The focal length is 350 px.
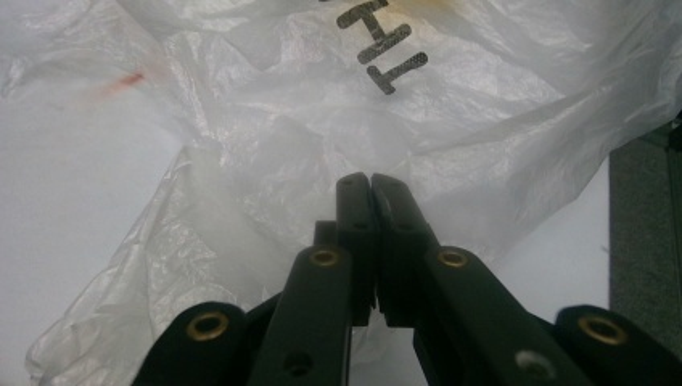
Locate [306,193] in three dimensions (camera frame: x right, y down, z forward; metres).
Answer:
(-0.012, 0.000, 0.124)

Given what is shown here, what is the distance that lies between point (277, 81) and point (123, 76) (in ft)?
0.25

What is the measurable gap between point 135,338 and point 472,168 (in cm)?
11.7

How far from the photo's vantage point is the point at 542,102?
15.1 centimetres

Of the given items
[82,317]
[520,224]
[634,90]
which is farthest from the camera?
[634,90]

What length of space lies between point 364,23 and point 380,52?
2.2cm

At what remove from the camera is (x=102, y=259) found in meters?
0.12

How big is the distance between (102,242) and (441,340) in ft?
0.39

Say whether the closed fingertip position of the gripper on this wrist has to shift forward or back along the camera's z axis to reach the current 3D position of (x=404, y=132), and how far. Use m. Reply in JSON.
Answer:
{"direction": "forward", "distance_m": 0.032}

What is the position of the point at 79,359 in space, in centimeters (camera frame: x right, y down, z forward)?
(-6.6, 4.2, 8.7)

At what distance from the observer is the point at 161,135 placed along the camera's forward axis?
14.6cm

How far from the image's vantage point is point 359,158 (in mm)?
135

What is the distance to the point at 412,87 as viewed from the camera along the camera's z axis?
0.531ft

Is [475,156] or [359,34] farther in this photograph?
[359,34]

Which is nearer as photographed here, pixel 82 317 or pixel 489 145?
pixel 82 317

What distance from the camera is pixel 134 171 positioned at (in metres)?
0.14

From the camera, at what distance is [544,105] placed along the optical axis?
0.15 metres

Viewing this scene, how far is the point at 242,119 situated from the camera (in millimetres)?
152

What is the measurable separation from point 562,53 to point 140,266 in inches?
7.72

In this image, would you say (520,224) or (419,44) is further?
(419,44)

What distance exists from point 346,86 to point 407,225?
10.2 cm

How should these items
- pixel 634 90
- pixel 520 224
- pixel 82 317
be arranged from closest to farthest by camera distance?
pixel 82 317
pixel 520 224
pixel 634 90

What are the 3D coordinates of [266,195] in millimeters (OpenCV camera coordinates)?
(-26, 1, 124)

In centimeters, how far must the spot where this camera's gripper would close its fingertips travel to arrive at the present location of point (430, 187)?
2.5

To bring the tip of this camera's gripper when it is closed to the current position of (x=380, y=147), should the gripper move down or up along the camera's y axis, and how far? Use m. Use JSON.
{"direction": "up", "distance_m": 0.025}

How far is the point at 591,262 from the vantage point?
12.5cm

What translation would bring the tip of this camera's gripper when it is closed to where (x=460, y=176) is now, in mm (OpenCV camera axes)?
(33, -12, 9)
